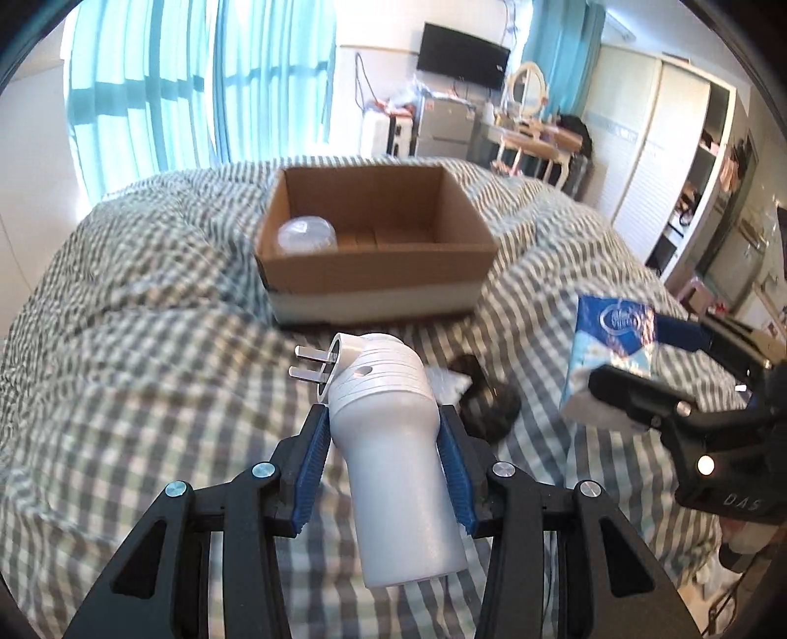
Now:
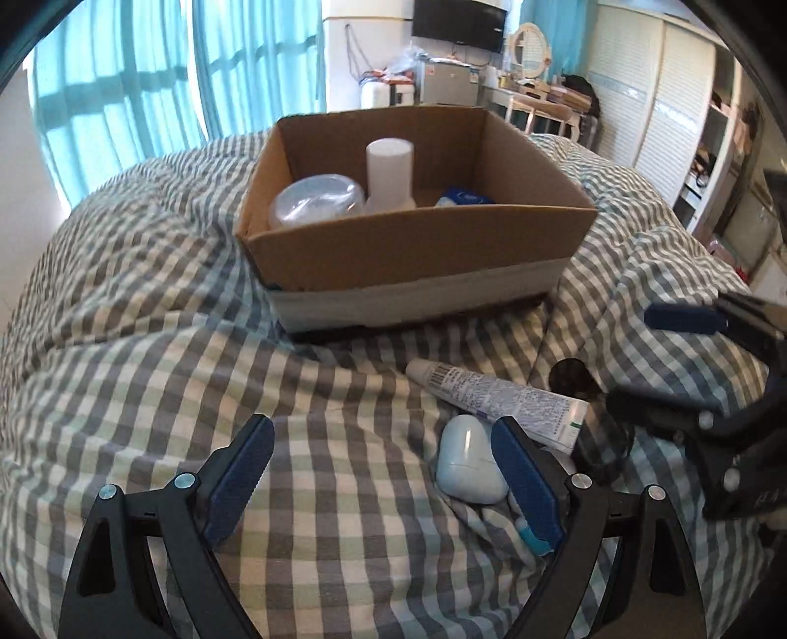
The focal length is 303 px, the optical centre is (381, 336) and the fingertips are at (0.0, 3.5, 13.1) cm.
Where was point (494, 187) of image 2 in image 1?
[443, 230]
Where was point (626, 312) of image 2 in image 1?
[532, 325]
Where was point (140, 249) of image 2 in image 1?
[177, 254]
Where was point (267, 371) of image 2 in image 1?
[263, 341]
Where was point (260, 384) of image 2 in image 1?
[258, 348]
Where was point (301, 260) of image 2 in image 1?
[292, 274]
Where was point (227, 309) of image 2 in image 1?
[239, 302]
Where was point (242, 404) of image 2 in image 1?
[247, 357]
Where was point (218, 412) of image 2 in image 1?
[233, 357]
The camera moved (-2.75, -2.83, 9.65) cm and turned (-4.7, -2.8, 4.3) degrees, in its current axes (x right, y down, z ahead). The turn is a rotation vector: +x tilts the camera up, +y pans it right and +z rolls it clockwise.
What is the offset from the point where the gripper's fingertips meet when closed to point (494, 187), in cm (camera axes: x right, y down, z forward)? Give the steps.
Match in image 1: (443, 230)
Lens distortion: too large to triangulate
Depth ≈ 27.3 cm
Right of the camera ≈ 11.7 cm
Down from the camera ≈ -15.7 cm
From the fingertips = (right, down, depth) − fingertips = (11.7, -15.7, 27.3) − (0.0, 3.5, 13.1) = (11.7, -19.2, 14.2) cm
Between the fingers? no
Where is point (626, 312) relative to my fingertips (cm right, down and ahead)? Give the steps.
Match in image 1: (532, 325)
Lens distortion: too large to triangulate
Depth ≈ 18.4 cm
Right of the camera ≈ 19.7 cm
Down from the camera ≈ -2.0 cm
From the fingertips = (right, down, depth) − fingertips = (19.7, -2.0, 18.4) − (0.0, 3.5, 13.1) = (19.7, -5.5, 5.3) cm
Between the fingers? no
